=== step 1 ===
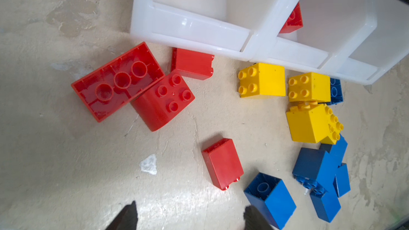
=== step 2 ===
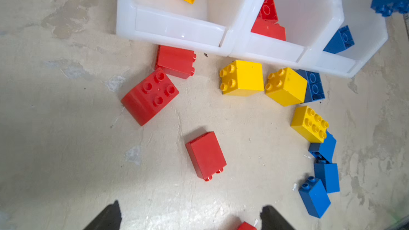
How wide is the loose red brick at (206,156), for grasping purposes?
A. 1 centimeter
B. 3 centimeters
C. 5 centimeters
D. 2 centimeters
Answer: B
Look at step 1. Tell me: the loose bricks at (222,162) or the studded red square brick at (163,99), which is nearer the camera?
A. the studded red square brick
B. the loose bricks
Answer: A
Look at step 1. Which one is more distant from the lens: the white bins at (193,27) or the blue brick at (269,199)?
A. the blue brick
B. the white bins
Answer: A
